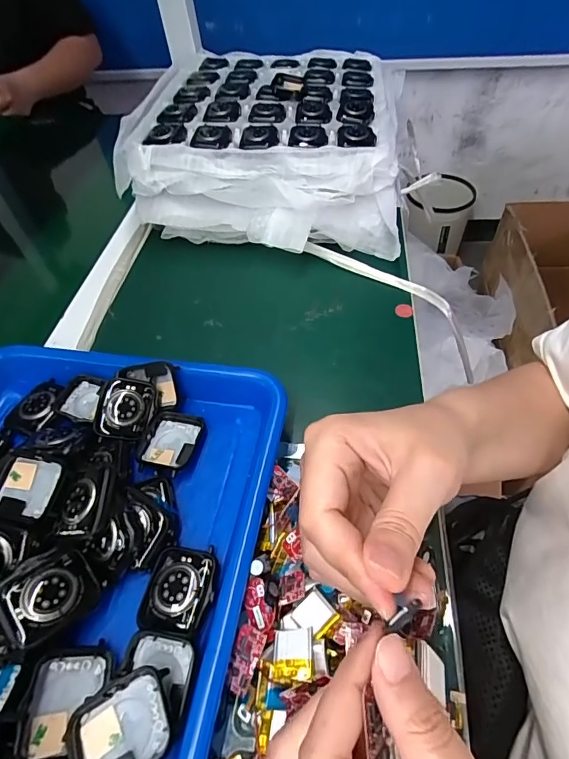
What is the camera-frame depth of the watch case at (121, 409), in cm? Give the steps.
Opposite edges: (96, 408), (156, 408)
True size parallel to the image plane ≈ 4.2 cm
Apparent size = 156 − 96 = 60 px
Focal length ≈ 430 px
Depth = focal length × true size / apparent size = 430 × 4.2 / 60 = 30.1 cm
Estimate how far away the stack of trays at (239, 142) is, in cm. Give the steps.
Opposite edges: (112, 154), (397, 154)
True size parallel to the image plane ≈ 33.0 cm
Apparent size = 397 − 112 = 285 px
Depth = focal length × true size / apparent size = 430 × 33.0 / 285 = 49.8 cm
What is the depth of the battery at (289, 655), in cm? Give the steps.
Opposite edges: (292, 629), (292, 682)
True size parallel to the image plane ≈ 2.5 cm
Apparent size = 682 − 629 = 53 px
Depth = focal length × true size / apparent size = 430 × 2.5 / 53 = 20.3 cm
